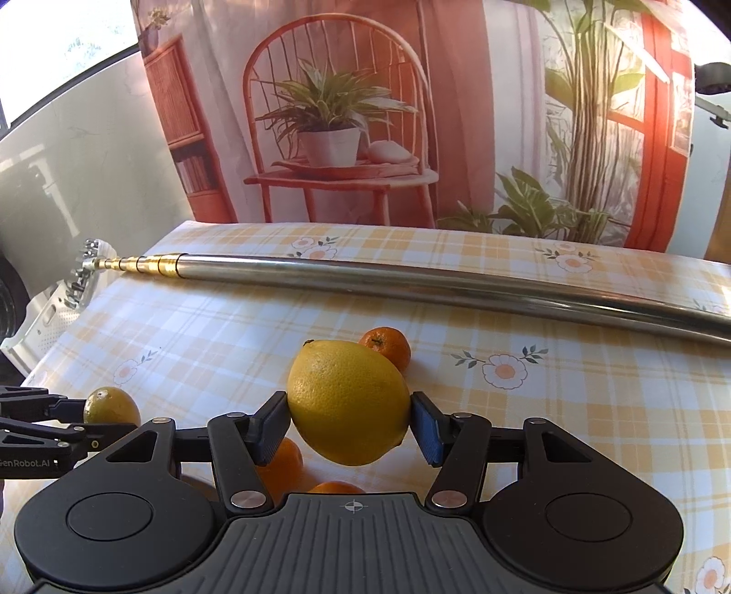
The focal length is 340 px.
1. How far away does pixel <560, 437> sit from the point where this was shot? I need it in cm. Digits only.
7.4
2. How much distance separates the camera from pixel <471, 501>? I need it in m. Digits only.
0.057
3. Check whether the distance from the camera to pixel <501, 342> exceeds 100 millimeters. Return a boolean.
True
